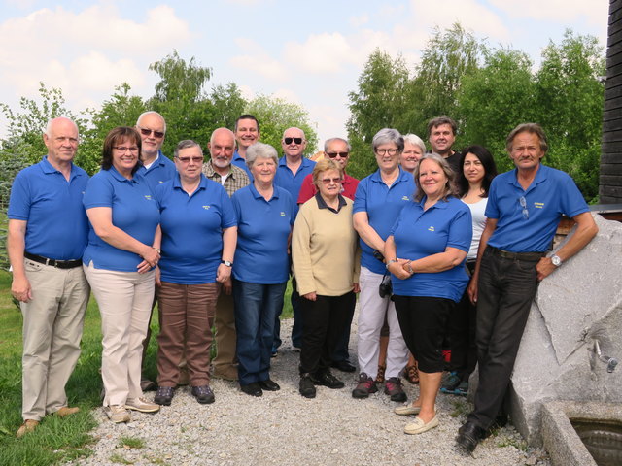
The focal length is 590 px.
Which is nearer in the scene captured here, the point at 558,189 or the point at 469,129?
the point at 558,189

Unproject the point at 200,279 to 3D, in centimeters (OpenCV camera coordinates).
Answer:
(-100, 42, 535)

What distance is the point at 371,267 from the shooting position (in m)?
5.53

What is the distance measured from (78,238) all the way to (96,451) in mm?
1645

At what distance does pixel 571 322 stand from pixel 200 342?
323 centimetres

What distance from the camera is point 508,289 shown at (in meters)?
4.68

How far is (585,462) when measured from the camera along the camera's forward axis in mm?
3684

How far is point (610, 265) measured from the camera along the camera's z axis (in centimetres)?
450

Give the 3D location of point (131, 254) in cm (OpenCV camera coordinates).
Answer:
(-146, 18, 479)

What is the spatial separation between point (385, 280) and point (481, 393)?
1.30 meters

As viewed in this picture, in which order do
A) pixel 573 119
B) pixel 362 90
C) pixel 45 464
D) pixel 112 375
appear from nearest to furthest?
1. pixel 45 464
2. pixel 112 375
3. pixel 573 119
4. pixel 362 90

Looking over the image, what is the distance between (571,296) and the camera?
464 centimetres

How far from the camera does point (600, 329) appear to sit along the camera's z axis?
4543mm

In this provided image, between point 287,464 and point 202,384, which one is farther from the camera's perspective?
point 202,384

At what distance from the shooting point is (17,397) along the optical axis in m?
5.41

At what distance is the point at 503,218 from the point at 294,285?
2520mm

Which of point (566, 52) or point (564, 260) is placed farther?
point (566, 52)

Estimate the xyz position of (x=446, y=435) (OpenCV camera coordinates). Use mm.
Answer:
(1113, 1663, 4832)

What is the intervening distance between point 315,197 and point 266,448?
229cm

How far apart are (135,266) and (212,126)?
28.3m

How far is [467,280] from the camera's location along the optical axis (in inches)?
196

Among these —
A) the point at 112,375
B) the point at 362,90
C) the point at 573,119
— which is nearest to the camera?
the point at 112,375

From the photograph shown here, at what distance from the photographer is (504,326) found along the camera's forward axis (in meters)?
4.70
